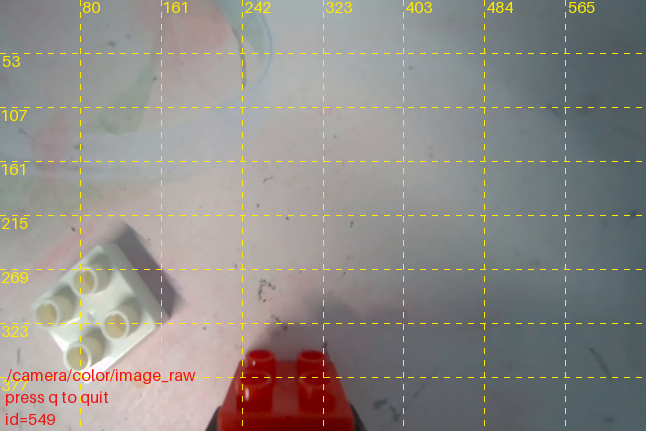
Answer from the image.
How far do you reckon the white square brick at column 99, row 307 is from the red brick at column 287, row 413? 75mm
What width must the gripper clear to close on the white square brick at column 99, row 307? 37mm
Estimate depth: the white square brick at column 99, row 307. 104mm
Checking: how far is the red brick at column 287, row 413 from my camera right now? 69mm
